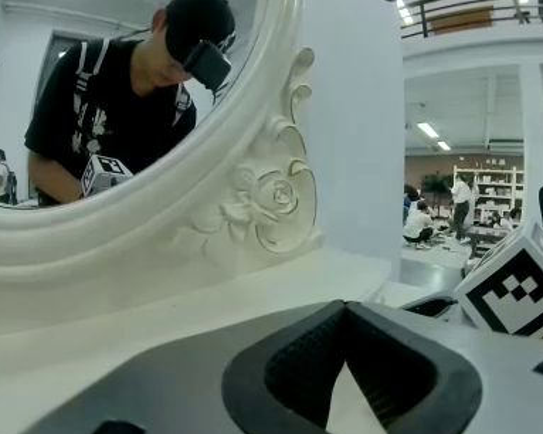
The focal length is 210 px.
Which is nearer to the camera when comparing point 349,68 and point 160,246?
point 160,246

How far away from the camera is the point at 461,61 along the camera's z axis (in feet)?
4.572

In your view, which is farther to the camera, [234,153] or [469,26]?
[469,26]

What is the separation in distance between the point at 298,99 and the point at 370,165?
288 millimetres

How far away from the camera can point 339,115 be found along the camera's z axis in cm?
36.1

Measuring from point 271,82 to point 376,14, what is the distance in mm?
549

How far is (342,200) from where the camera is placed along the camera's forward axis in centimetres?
40.7

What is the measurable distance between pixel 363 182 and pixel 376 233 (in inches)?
6.67

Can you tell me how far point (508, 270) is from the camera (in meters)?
0.079

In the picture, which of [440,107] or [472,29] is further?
[440,107]

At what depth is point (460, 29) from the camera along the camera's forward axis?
4.345ft

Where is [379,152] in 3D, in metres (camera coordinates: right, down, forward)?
(0.280, -0.174, 0.500)

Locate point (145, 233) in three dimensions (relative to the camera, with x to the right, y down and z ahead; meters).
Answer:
(-0.115, 0.015, 0.193)

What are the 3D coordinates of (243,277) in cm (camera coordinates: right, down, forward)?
(-3.7, 7.4, 27.1)

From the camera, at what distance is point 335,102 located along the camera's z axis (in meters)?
0.347

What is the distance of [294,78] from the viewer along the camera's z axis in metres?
0.261

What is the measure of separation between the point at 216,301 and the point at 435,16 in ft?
11.462

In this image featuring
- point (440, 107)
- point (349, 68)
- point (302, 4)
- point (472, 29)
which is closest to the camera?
point (302, 4)

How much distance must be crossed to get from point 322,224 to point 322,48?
1.034 ft

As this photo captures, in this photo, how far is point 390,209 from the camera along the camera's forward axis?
594 mm

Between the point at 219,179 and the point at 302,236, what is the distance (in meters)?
0.149

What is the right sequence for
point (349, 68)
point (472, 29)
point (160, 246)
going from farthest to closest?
1. point (472, 29)
2. point (349, 68)
3. point (160, 246)

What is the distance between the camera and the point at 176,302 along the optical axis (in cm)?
21.4
